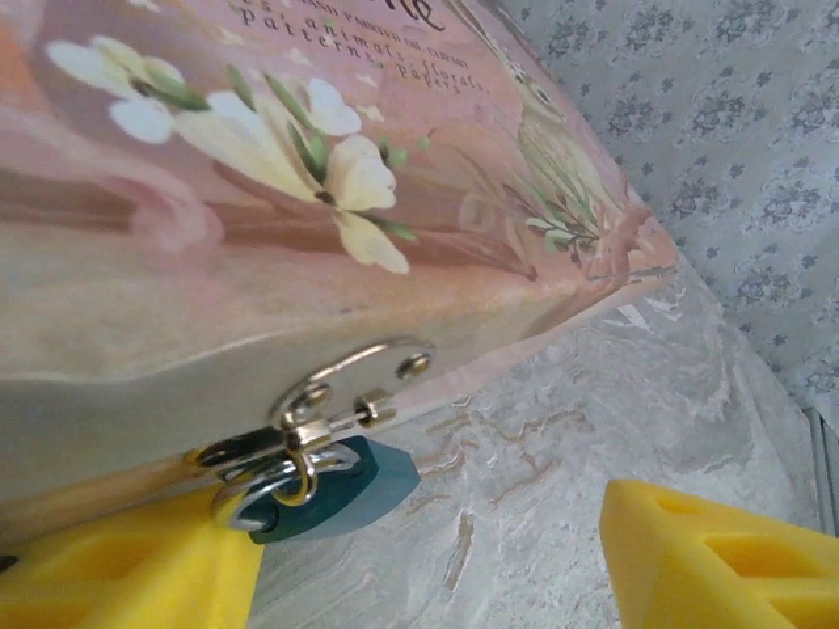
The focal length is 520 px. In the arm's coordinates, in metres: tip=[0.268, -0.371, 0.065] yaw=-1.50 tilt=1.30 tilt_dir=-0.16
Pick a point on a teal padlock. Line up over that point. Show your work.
Teal padlock: pixel (348, 488)
Where the gripper would land: (308, 572)
Gap right in the picture ≈ -0.019 m, ignoring height (the point only appears right of the landing spot because of the viewpoint)
Gap up in the picture ≈ -0.003 m
Picture right, in the arm's axes = (cos(yaw), sin(yaw)) = (cos(-1.50), sin(-1.50)) = (0.071, -0.997)
Picture up, in the arm's axes = (-sin(yaw), cos(yaw)) = (0.997, 0.071)
Move = gap right × picture right + gap up × picture up = -0.019 × (0.071, -0.997) + (-0.003) × (0.997, 0.071) = (-0.004, 0.019) m
Target = tip + move = (0.268, -0.371) + (-0.004, 0.019) = (0.264, -0.352) m
Distance to move = √((-0.004)² + 0.019²) = 0.019 m
Lined up to begin with (within 0.02 m)? 0.019 < 0.02, so yes
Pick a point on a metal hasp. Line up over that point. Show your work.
Metal hasp: pixel (344, 380)
Where the gripper would land: (308, 572)
Gap right in the picture ≈ -0.034 m, ignoring height (the point only appears right of the landing spot because of the viewpoint)
Gap up in the picture ≈ -0.002 m
Picture right, in the arm's axes = (cos(yaw), sin(yaw)) = (cos(-1.50), sin(-1.50)) = (0.071, -0.997)
Picture up, in the arm's axes = (-sin(yaw), cos(yaw)) = (0.997, 0.071)
Move = gap right × picture right + gap up × picture up = -0.034 × (0.071, -0.997) + (-0.002) × (0.997, 0.071) = (-0.004, 0.034) m
Target = tip + move = (0.268, -0.371) + (-0.004, 0.034) = (0.264, -0.337) m
Distance to move = √((-0.004)² + 0.034²) = 0.034 m
Lined up to begin with (within 0.02 m)? 0.034 ≥ 0.02, so no
